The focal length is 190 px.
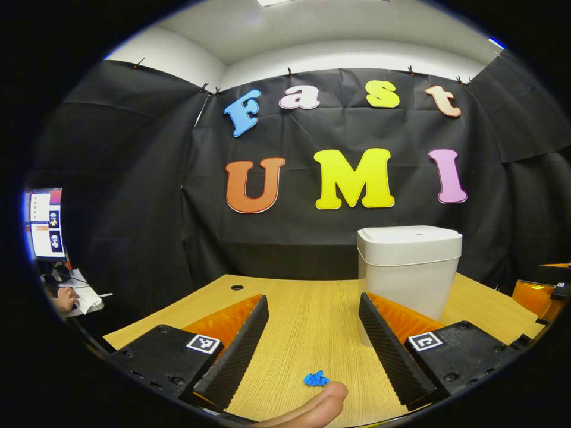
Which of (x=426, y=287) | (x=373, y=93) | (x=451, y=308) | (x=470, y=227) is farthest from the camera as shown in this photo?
(x=373, y=93)

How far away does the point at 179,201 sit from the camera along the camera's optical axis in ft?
3.063

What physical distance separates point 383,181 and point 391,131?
31.6 cm

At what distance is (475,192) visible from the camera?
0.557m

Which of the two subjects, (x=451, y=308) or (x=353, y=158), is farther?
(x=353, y=158)

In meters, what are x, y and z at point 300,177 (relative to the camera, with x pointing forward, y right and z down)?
(0.819, 0.061, -0.182)

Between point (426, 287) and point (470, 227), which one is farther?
point (470, 227)

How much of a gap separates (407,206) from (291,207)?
20.42 inches

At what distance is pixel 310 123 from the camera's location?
2.708 ft

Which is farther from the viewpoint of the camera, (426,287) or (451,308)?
(451,308)

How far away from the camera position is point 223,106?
0.955m

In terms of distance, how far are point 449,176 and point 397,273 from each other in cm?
79.1

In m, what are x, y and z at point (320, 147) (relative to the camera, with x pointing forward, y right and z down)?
(0.807, 0.149, -0.344)

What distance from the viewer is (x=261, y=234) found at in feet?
2.724

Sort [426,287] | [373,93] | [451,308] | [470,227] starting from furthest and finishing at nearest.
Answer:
[373,93]
[470,227]
[451,308]
[426,287]

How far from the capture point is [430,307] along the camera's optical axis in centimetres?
22.7

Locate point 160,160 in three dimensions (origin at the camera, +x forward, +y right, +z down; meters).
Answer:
(0.820, -0.682, -0.317)

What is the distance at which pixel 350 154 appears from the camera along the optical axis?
0.780m

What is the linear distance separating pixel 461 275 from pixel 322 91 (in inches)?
49.60

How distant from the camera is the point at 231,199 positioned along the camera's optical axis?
0.875 meters

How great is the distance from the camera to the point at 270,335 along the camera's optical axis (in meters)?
0.361

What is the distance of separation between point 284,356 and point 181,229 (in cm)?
88.4

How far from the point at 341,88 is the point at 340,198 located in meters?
0.736
